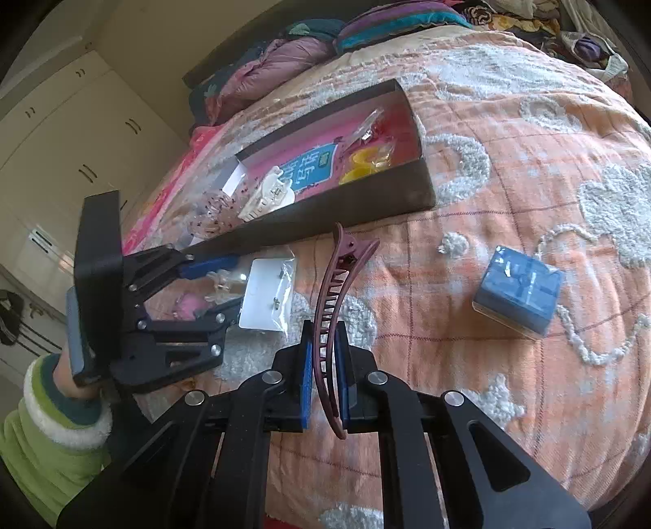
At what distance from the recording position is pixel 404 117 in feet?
0.76

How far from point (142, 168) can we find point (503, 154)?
2872mm

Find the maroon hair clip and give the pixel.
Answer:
[334, 322]

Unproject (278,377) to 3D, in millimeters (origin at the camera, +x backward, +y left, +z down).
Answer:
(-74, 15, 35)

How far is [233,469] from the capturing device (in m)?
0.04

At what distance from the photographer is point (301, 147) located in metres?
0.33

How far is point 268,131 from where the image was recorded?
1.612ft

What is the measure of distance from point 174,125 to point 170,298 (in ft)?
9.69

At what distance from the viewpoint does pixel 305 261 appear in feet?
0.66

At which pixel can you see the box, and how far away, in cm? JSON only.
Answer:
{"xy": [358, 212], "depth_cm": 17.7}

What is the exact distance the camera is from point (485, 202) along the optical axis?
5.43 inches

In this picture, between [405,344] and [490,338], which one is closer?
[490,338]

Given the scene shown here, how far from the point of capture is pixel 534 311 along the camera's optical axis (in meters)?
0.08

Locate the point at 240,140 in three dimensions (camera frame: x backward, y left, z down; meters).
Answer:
(-0.583, 0.223, -0.339)

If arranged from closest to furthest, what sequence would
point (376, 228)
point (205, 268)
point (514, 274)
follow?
point (514, 274) < point (376, 228) < point (205, 268)

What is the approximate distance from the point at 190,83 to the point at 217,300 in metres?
2.58

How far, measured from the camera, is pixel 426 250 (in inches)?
5.81

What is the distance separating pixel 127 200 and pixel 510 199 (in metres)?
2.71

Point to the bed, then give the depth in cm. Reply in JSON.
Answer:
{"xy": [509, 195], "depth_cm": 12.9}

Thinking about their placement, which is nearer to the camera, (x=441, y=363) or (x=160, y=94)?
(x=441, y=363)
